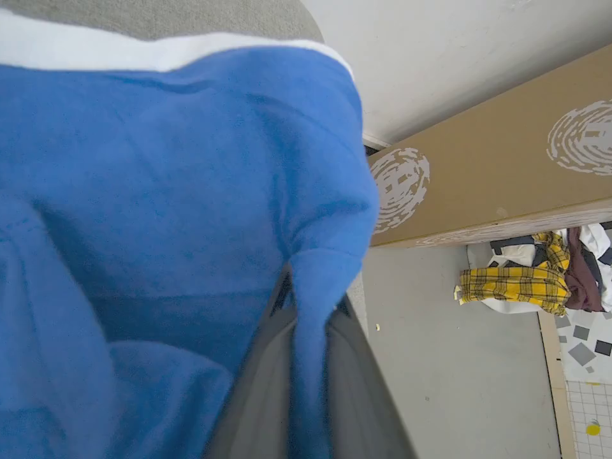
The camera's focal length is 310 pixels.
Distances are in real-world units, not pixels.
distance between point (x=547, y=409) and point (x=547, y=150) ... 59 in
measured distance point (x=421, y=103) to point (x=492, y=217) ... 12 in
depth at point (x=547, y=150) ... 20 in
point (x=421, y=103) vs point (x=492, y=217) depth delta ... 5 in
